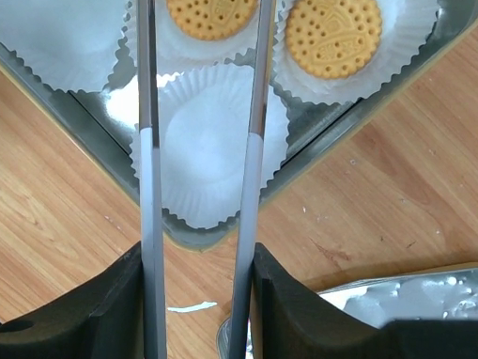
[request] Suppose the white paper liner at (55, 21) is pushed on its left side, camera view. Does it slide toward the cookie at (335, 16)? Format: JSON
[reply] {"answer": "yes"}
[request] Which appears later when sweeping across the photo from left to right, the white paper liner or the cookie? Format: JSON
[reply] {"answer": "the cookie"}
